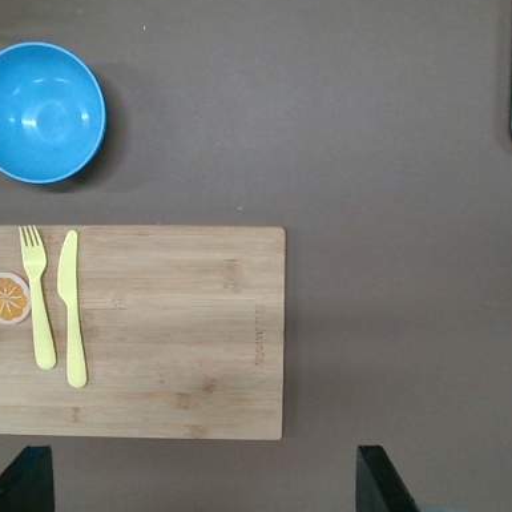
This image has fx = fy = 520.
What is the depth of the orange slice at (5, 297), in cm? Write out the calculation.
Physical size ≈ 5.6 cm
Endpoints: (5, 273), (5, 323)
Size in pixels = 323 - 273 = 50 px
Distance = focal length × physical size / size in pixels = 520 × 5.6 / 50 = 58.2 cm
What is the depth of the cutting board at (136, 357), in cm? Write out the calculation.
Physical size ≈ 23.6 cm
Endpoints: (135, 436), (138, 226)
Size in pixels = √((138 - 135)² + (436 - 226)²) = 210 px
Distance = focal length × physical size / size in pixels = 520 × 23.6 / 210 = 58.4 cm
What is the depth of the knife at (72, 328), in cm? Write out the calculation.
Physical size ≈ 16.7 cm
Endpoints: (66, 237), (76, 387)
Size in pixels = √((76 - 66)² + (387 - 237)²) = 150 px
Distance = focal length × physical size / size in pixels = 520 × 16.7 / 150 = 57.9 cm
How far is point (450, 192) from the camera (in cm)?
55.3
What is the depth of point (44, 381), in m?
0.575
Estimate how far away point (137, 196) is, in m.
0.562
